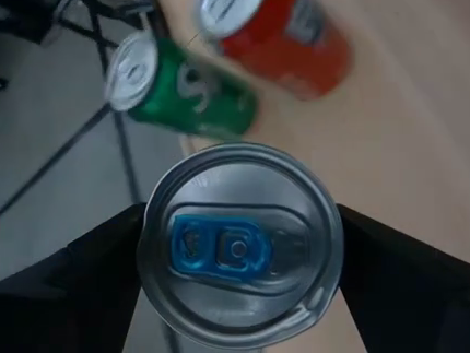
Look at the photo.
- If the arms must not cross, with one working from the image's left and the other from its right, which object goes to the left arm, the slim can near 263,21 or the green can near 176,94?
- the green can
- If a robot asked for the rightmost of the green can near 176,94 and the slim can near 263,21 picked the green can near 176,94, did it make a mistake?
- yes
